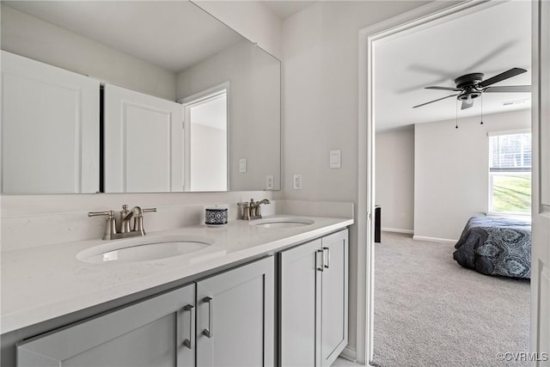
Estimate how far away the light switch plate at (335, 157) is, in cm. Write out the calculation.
Opposite edges: (335, 149), (335, 168)
Real span ≈ 12.4 cm
Span in the image = 168 − 149 = 19 px
Focal length ≈ 260 px
Depth = focal length × real span ÷ span in the image = 260 × 12.4 ÷ 19 = 169.7 cm
